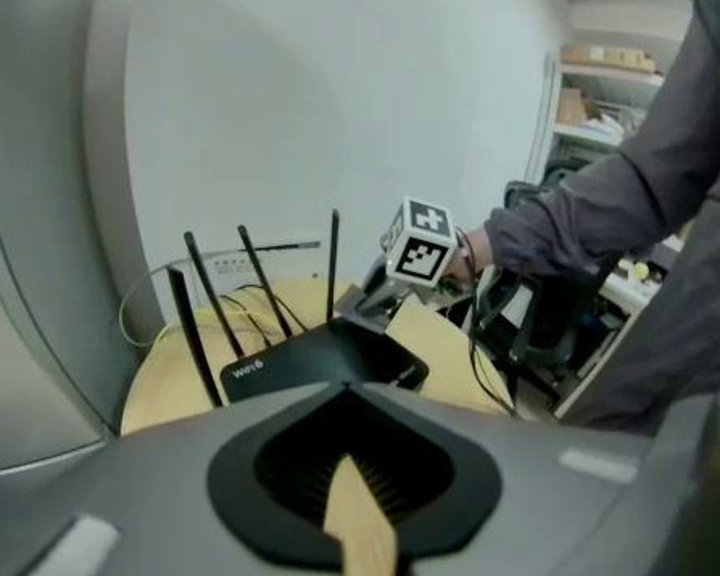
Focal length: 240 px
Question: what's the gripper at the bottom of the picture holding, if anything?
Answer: nothing that i can see

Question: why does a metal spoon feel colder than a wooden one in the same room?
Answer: metal conducts heat away from your hand faster than wood does.

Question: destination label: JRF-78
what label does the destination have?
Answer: JRF-78

Question: How much farther from the camera is point (350, 105) than point (173, 203)? Round it.
Answer: Point (350, 105) is farther by 3 inches.

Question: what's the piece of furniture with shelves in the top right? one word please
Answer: shelf

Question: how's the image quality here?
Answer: it's a bit soft and blurry with wide-angle distortion, but the scene is lit well enough to make things out.

Question: From this vantage point, how far off is the router at (306, 364)? Round it.
Answer: Close to 13 inches.

